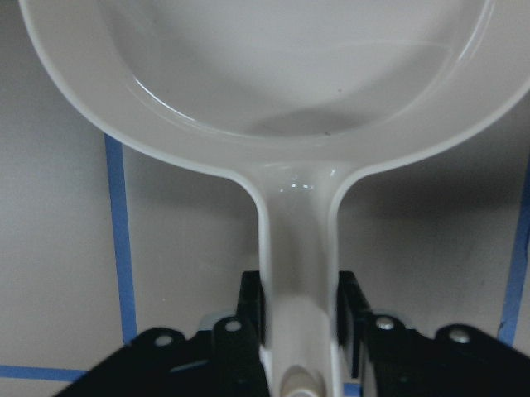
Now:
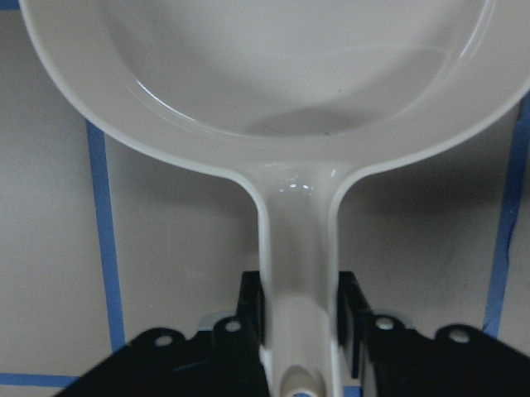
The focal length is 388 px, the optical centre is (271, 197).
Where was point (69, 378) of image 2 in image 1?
[80, 372]
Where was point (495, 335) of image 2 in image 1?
[512, 334]
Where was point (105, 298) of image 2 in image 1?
[118, 292]
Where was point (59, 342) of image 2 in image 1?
[70, 336]
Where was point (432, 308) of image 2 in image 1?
[449, 305]
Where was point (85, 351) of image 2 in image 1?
[97, 345]
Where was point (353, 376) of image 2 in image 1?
on the gripper
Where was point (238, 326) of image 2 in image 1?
on the gripper
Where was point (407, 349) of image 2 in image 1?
on the gripper
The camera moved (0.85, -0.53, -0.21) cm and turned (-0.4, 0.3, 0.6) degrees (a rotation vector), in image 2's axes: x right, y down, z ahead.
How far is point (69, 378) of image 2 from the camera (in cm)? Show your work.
Same point in image 1: (80, 372)
Lens distortion: small
Corrected for the turn = (80, 372) rotated by (0.4, -0.3, -0.6) degrees = (80, 371)
Parallax in x = 80 - 69 = 11 px
Pixels from centre = 80 - 271 = -191 px
Depth = (focal length * move right - pixels from centre * move ahead) / parallax = (388 * 0.85 - (-191) * (-0.21)) / 11 = (329.8 - 40.11) / 11 = 289.69 / 11 = 26.3 cm
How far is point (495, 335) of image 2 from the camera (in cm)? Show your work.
Same point in image 1: (512, 334)
Lens distortion: small
Corrected for the turn = (512, 334) rotated by (0.4, -0.3, -0.6) degrees = (510, 328)
Parallax in x = 510 - 495 = 15 px
Pixels from centre = 510 - 271 = 239 px
Depth = (focal length * move right - pixels from centre * move ahead) / parallax = (388 * 0.85 - 239 * (-0.21)) / 15 = (329.8 - (-50.19)) / 15 = 379.99 / 15 = 25.3 cm
